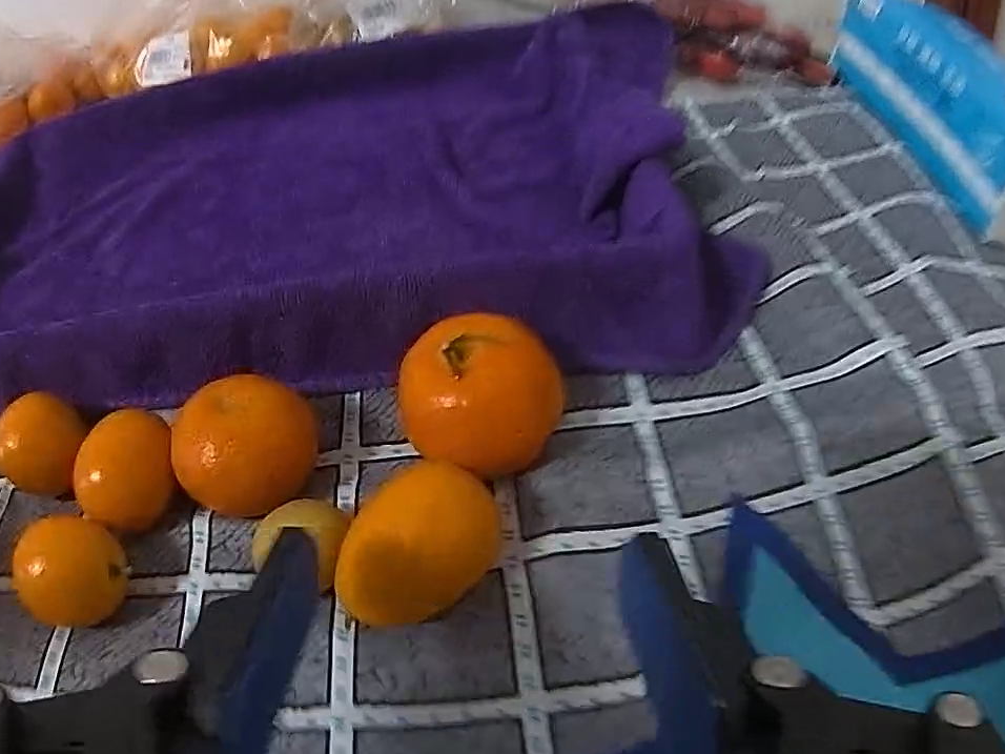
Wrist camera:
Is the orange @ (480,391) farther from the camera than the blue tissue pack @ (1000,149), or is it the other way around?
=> The blue tissue pack
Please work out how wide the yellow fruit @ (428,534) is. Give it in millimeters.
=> Roughly 41 millimeters
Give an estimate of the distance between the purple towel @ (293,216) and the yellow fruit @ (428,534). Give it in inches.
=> Roughly 6.7 inches
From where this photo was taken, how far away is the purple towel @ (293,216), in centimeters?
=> Roughly 25.6 centimeters
